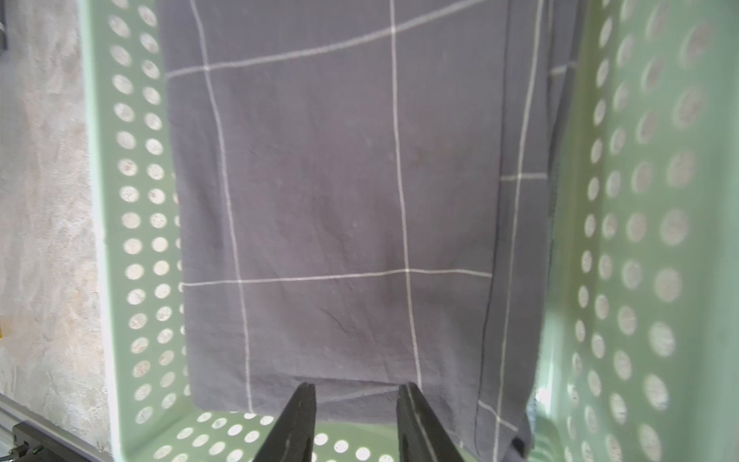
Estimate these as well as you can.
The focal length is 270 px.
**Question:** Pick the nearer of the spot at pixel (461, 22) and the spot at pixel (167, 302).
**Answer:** spot at pixel (461, 22)

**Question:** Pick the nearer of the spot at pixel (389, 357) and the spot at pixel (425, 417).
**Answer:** spot at pixel (425, 417)

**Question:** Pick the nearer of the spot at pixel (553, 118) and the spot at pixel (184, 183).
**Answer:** spot at pixel (553, 118)

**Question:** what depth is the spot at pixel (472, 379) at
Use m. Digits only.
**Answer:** 0.115

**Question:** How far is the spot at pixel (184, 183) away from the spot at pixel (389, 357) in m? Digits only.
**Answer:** 0.131

